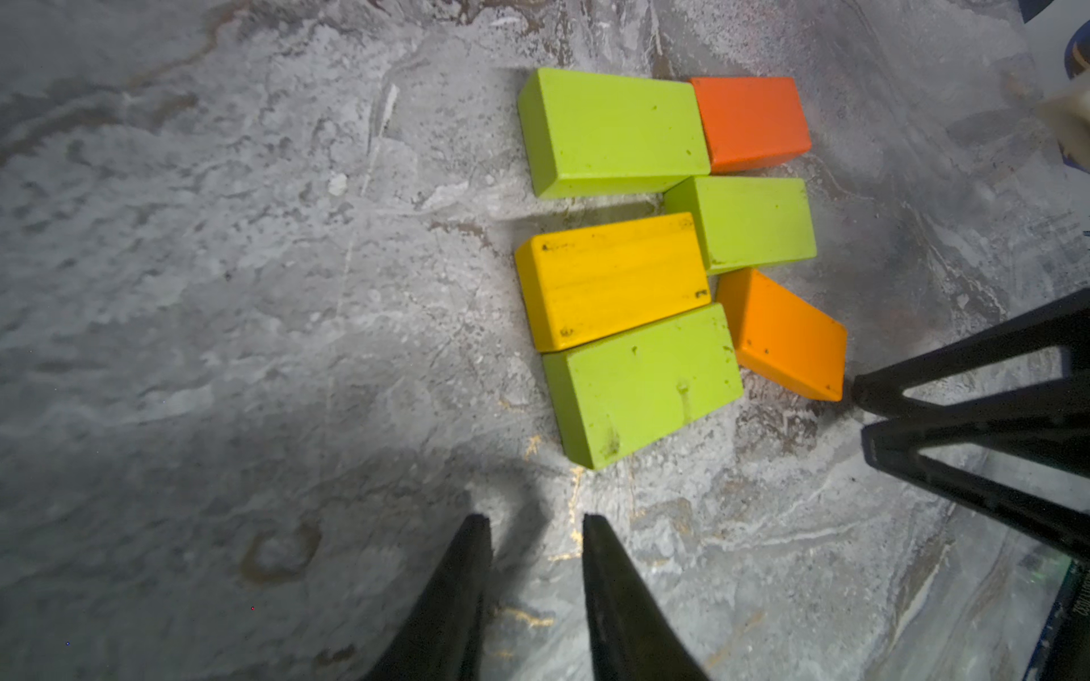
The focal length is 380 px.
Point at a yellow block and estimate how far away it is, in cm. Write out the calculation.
Position in the image: (611, 277)
Opposite edges: (600, 226), (625, 330)
Size in pixels = sqrt((625 - 600)^2 + (330 - 226)^2) = 107 px
Real size: about 2.7 cm
Depth = focal length * real size / size in pixels = 380 * 2.7 / 107 = 9.6 cm
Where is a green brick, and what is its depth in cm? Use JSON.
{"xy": [611, 131], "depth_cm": 10.8}
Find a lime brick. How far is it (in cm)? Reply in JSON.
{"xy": [751, 214], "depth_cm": 12.9}
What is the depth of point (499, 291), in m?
0.104
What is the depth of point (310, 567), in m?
0.081
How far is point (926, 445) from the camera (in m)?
0.132
